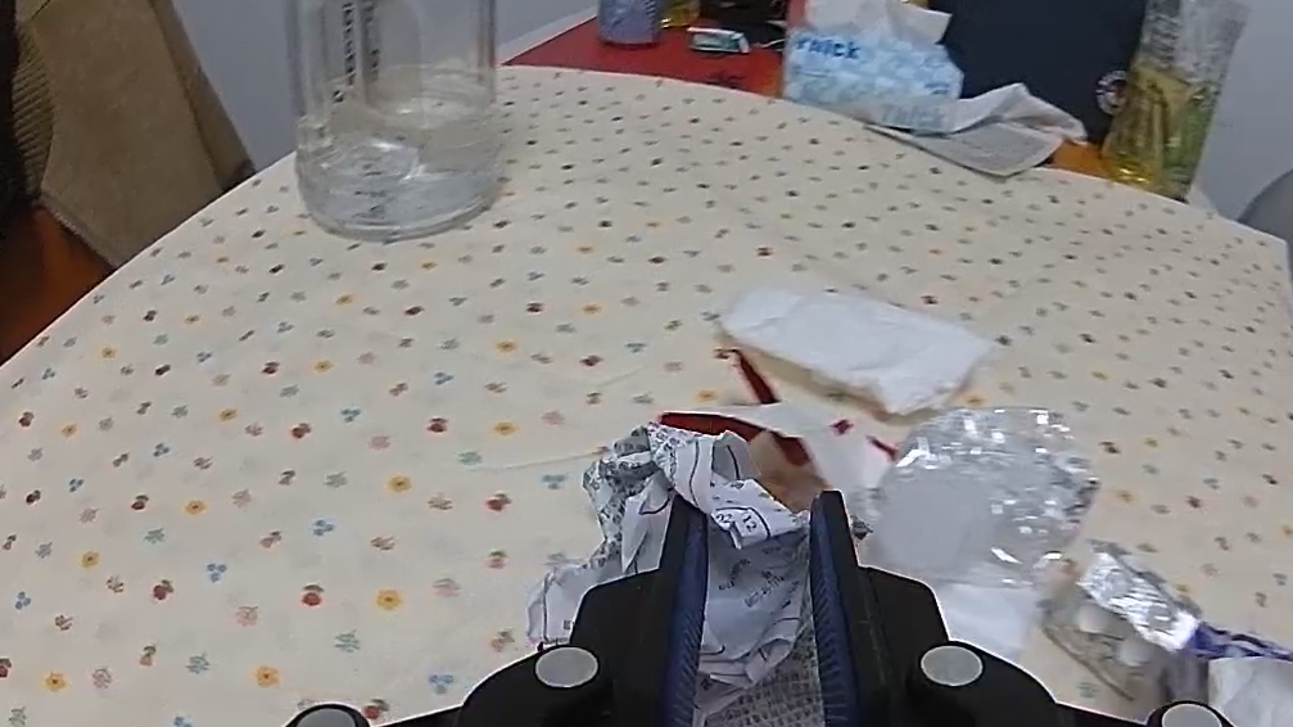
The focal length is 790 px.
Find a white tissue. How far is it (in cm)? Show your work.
Location: (896, 357)
Endpoints: (731, 305), (964, 383)
Apparent span = √((964 - 731)² + (383 - 305)²) = 246 px
Physical span ≈ 10.5 cm
Depth = focal length × physical span / apparent span = 790 × 10.5 / 246 = 33.7 cm
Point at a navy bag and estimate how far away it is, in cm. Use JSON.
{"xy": [1047, 9], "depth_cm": 62.7}
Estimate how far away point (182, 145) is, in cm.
46.2
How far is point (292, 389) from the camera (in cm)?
28.3
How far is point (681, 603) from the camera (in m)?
0.096
